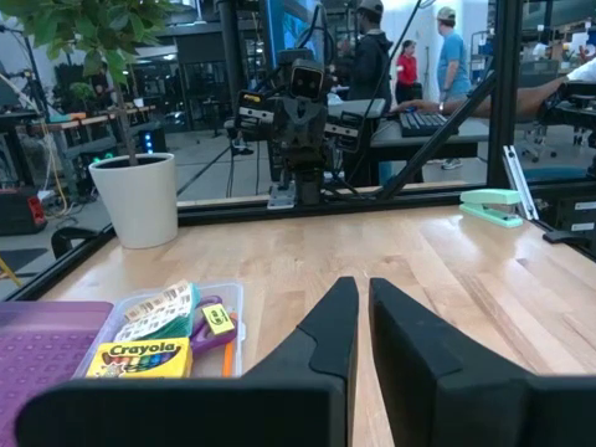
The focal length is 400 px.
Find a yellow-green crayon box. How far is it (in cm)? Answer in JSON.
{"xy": [152, 359], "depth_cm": 32.2}
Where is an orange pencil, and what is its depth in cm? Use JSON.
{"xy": [231, 345], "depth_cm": 37.9}
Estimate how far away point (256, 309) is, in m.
0.469
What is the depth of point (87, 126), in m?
4.607
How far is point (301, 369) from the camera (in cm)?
6.0
